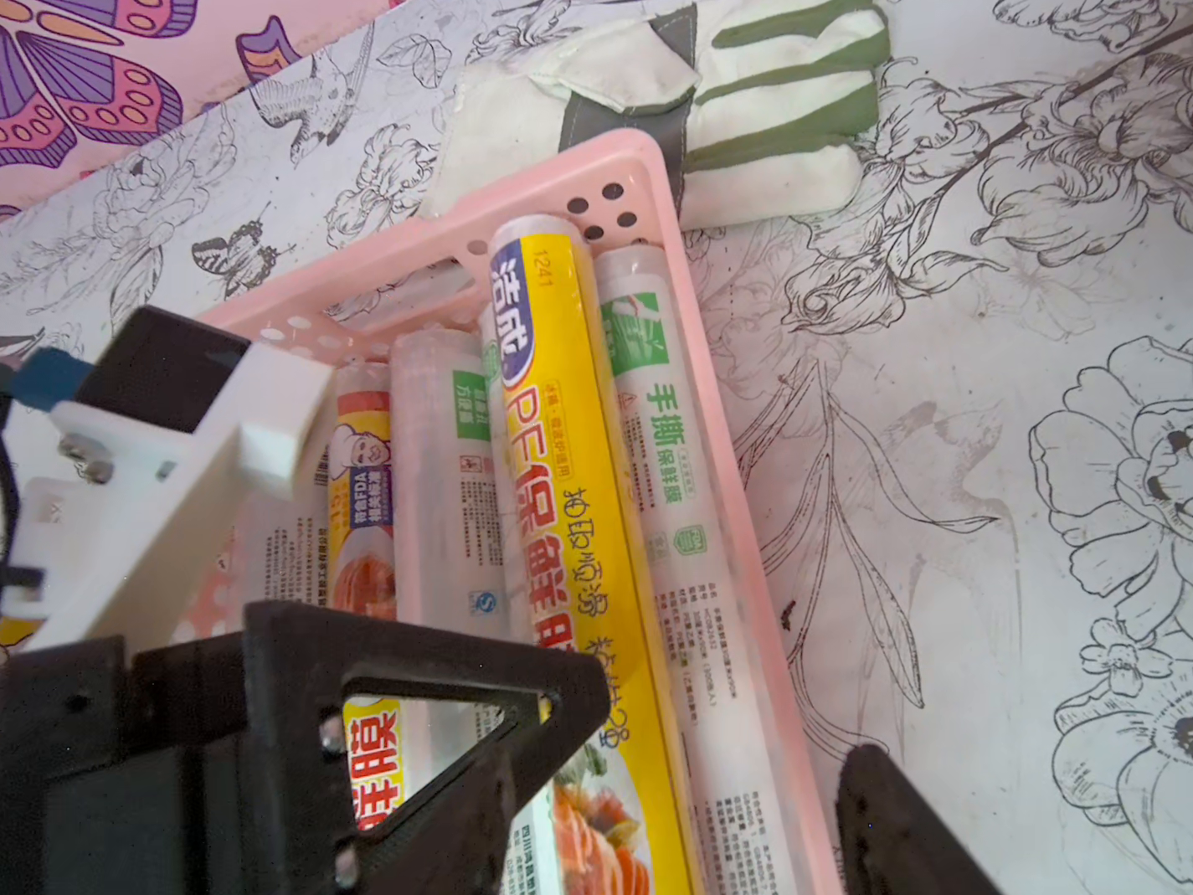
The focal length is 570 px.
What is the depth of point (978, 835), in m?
0.19
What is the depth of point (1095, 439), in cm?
21.2
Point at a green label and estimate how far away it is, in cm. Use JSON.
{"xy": [635, 334], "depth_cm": 22.0}
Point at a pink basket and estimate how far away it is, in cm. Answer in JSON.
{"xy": [606, 187], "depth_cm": 21.6}
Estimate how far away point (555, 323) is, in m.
0.19
